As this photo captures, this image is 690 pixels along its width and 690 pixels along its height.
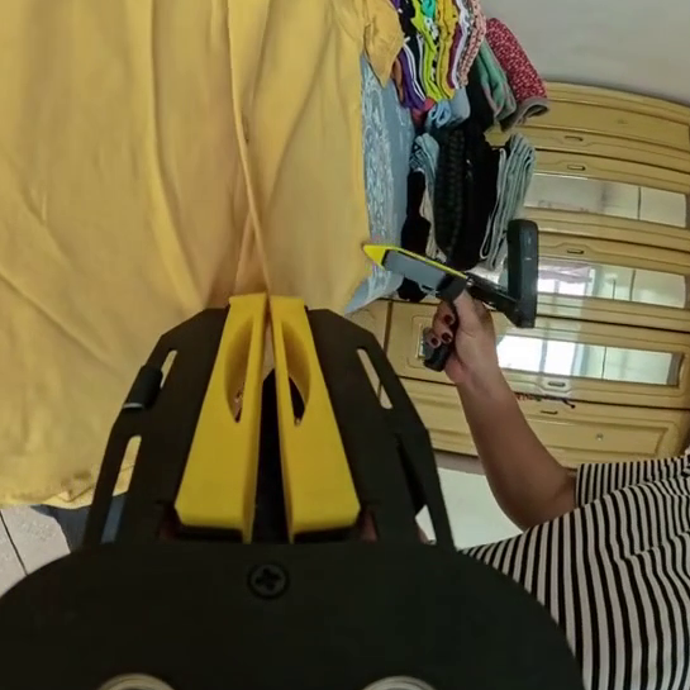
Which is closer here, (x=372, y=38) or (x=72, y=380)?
(x=72, y=380)

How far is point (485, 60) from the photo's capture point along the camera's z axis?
1191 mm

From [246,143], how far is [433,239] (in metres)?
1.18

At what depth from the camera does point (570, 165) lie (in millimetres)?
1766

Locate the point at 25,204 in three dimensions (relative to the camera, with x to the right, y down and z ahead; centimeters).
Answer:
(-13.7, -6.0, 10.4)

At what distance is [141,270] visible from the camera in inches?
7.01

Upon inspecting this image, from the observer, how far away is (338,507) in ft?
0.22

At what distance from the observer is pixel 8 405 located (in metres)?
0.11

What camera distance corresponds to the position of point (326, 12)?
0.37 metres

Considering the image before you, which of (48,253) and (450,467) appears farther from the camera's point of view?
(450,467)

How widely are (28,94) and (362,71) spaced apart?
0.69 metres

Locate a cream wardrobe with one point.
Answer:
[618,301]

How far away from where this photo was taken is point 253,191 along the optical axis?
28.4 cm

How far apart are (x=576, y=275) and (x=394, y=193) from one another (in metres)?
1.61

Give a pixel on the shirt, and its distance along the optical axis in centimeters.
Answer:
(12, 138), 8.8 centimeters

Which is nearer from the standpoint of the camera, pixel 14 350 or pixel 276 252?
pixel 14 350

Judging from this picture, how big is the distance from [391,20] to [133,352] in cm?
96.8

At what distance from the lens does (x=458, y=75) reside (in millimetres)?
938

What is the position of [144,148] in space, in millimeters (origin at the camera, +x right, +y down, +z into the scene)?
(-112, -114, 162)
